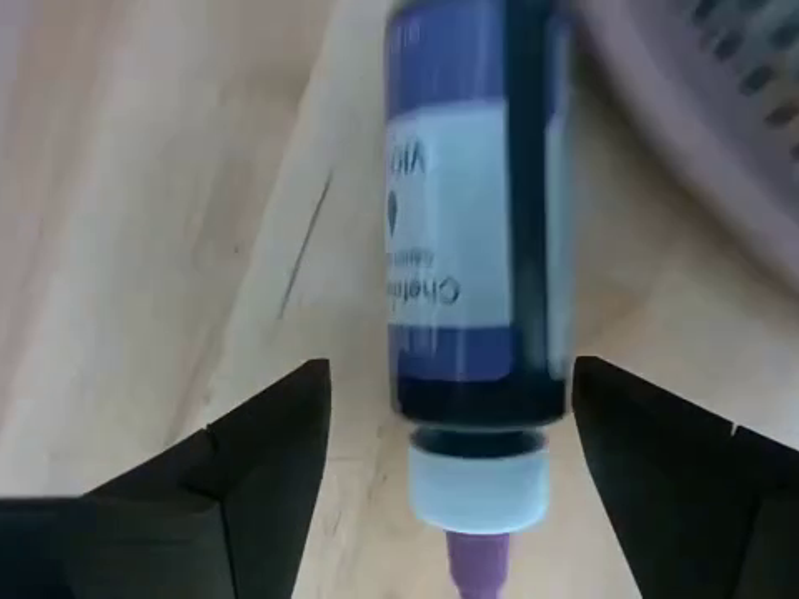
Query: Is the separation between the bottle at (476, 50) and the tool tip below 3.4 cm? Return a boolean.
Result: false
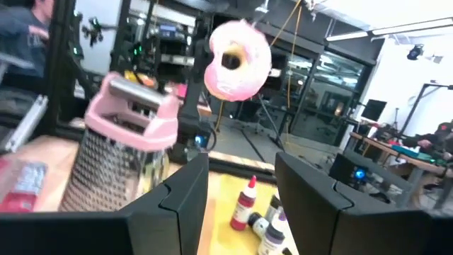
Query: Is the separation between the grater at (120, 167) and the tool tip below 50 cm? Return a boolean.
Result: true
